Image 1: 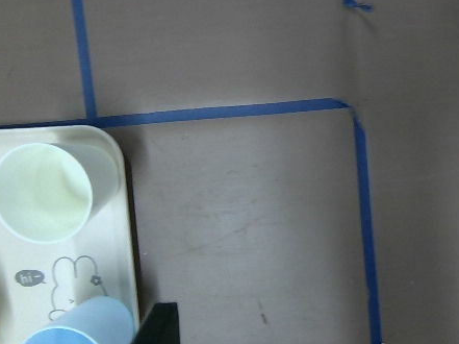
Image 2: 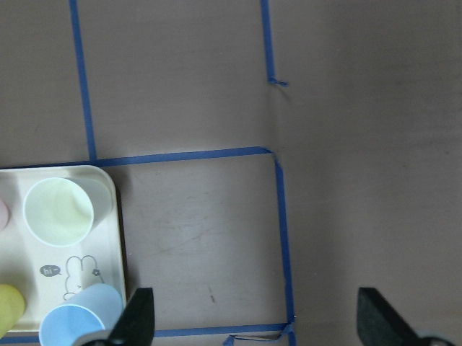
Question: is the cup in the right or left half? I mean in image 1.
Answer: left

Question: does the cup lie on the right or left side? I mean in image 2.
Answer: left

